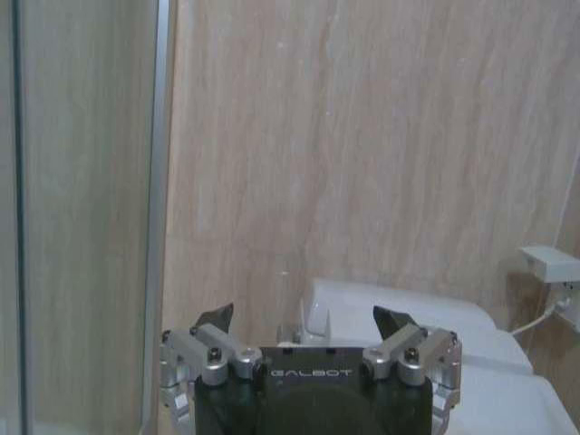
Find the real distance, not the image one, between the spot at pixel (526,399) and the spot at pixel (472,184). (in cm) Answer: approximately 41.8 cm
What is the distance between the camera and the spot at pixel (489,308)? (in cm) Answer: approximately 80.4 cm
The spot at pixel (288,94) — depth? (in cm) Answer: approximately 71.0 cm
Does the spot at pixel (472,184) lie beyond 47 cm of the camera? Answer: yep
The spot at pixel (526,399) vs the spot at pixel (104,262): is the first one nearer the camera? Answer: yep
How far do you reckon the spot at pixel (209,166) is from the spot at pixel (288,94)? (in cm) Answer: approximately 23.5 cm
